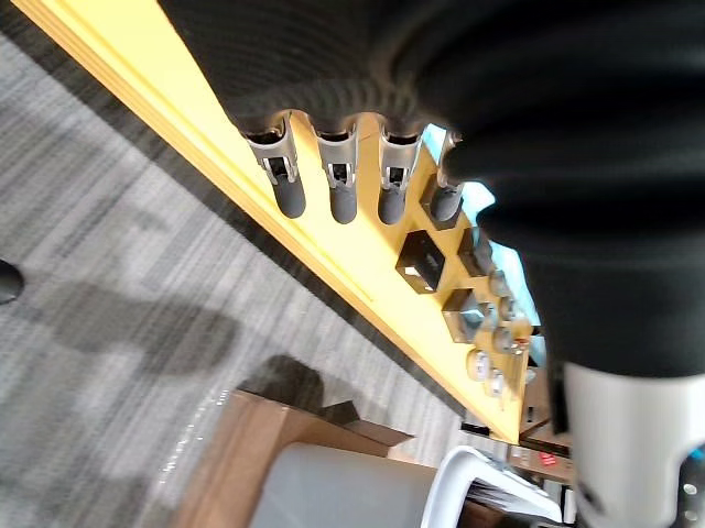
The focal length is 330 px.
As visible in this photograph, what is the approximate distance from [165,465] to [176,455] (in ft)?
0.061

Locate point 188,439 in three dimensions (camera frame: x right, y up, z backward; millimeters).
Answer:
(-292, -275, -548)

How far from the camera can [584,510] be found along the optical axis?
9.0cm

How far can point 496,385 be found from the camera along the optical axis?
0.954 meters

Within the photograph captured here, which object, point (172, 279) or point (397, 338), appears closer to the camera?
point (172, 279)

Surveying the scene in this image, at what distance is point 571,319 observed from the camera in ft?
0.198

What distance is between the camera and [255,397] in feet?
1.876

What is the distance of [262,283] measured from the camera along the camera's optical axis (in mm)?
678

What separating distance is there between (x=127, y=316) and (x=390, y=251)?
46.8cm

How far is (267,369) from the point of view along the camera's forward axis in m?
0.670

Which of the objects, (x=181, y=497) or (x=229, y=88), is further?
(x=181, y=497)

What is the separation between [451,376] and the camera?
838 millimetres

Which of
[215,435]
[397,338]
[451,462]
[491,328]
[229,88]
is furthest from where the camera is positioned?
[491,328]

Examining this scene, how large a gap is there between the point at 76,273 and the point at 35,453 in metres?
0.237

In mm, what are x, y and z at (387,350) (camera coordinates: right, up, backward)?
(64, -220, -950)

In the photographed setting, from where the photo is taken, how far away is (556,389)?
0.075 meters

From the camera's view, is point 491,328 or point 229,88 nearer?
point 229,88

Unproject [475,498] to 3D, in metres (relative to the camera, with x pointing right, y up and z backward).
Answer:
(0.116, -0.238, -0.350)

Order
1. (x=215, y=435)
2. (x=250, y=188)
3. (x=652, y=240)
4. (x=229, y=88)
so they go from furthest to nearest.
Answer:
(x=215, y=435)
(x=250, y=188)
(x=229, y=88)
(x=652, y=240)

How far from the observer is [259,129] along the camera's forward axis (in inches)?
3.86

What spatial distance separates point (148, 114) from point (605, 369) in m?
0.516

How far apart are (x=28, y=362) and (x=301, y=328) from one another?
43.3 cm

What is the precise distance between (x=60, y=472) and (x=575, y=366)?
24.59 inches
